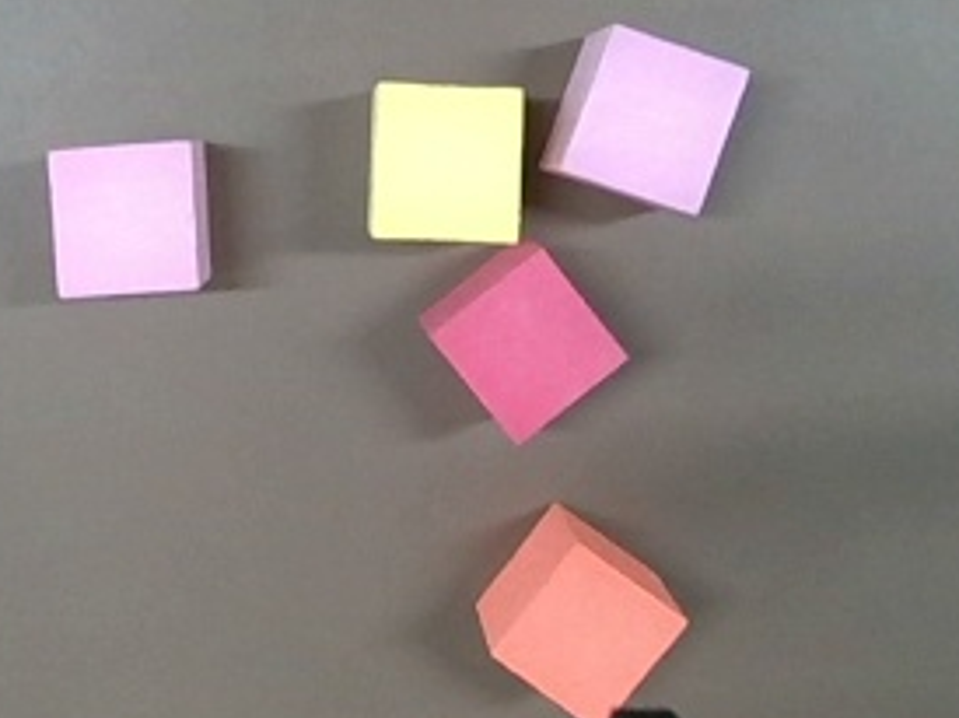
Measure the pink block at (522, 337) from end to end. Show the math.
Real size: about 6.7 cm
Edge pixels: (474, 276), (573, 403)
Size in pixels = sqrt((573 - 474)^2 + (403 - 276)^2) = 161 px
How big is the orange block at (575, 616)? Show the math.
Real size: about 7.7 cm
Edge pixels: (506, 564), (648, 671)
Size in pixels = sqrt((648 - 506)^2 + (671 - 564)^2) = 178 px
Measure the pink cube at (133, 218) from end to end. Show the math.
Real size: about 6.2 cm
Edge pixels: (55, 222), (205, 216)
Size in pixels = sqrt((205 - 55)^2 + (222 - 216)^2) = 150 px
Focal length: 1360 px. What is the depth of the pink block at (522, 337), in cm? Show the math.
Depth = focal length * real size / size in pixels = 1360 * 6.7 / 161 = 56.6 cm
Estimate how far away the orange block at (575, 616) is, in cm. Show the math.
Depth = focal length * real size / size in pixels = 1360 * 7.7 / 178 = 58.8 cm
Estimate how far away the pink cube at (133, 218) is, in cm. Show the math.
Depth = focal length * real size / size in pixels = 1360 * 6.2 / 150 = 56.2 cm
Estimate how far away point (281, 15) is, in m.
0.61
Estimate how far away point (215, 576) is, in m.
0.64
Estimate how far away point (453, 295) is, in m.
0.60
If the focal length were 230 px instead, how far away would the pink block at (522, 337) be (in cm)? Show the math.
Depth = focal length * real size / size in pixels = 230 * 6.7 / 161 = 9.6 cm
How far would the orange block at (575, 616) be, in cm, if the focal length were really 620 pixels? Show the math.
Depth = focal length * real size / size in pixels = 620 * 7.7 / 178 = 26.8 cm
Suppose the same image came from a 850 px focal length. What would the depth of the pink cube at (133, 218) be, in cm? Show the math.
Depth = focal length * real size / size in pixels = 850 * 6.2 / 150 = 35.1 cm
